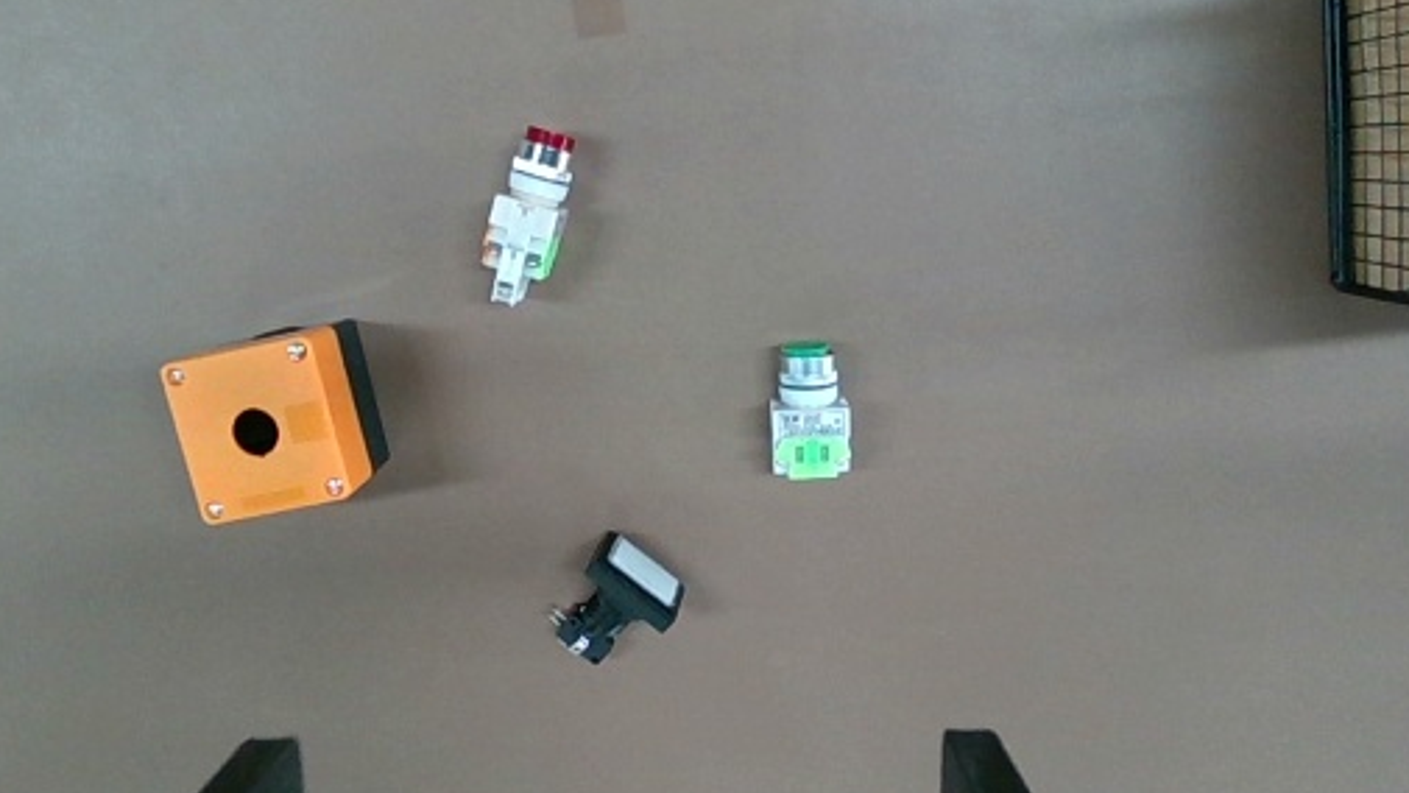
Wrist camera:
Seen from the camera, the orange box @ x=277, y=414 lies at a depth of 19.1 inches.
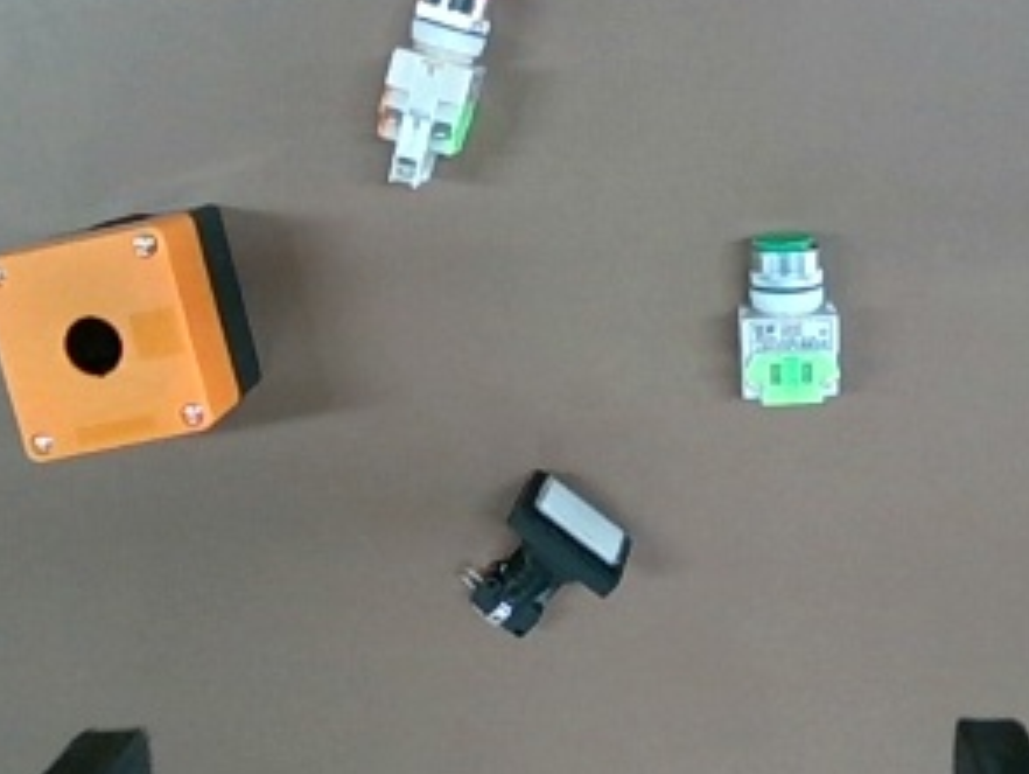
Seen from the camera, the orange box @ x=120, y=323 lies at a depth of 19.1 inches.
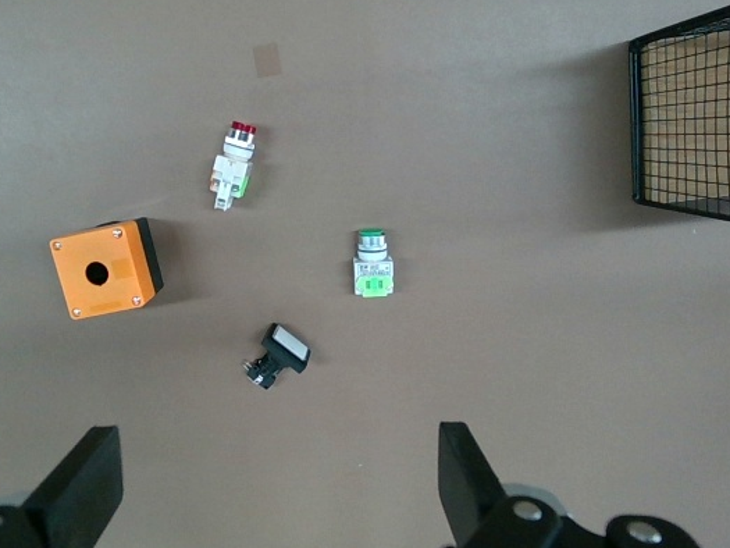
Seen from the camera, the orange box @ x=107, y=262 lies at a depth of 19.1 inches.
